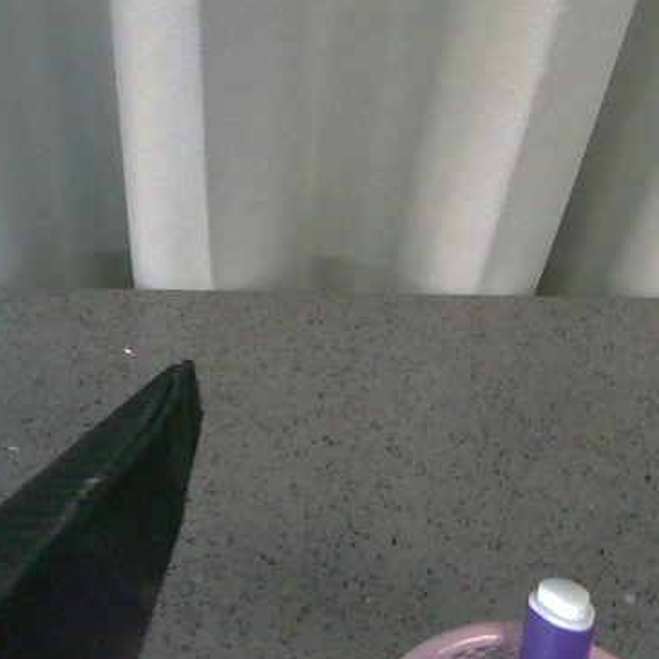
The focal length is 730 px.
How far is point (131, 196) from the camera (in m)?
0.371
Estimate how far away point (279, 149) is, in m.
0.369
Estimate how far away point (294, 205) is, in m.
0.402
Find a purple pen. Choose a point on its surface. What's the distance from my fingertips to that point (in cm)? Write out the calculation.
Where the fingertips would meet: at (447, 393), depth ~ 10.2 cm
Purple pen: at (558, 618), depth ~ 15.3 cm
Ahead = object depth - fingertip depth = 15.3 - 10.2 = 5.1 cm
Right of the fingertips ~ 2.9 cm
Down from the fingertips ~ 5.9 cm
Straight-line distance = sqrt(ahead**2 + right**2 + down**2) = sqrt(5.1**2 + 2.9**2 + 5.9**2) = 8.3 cm
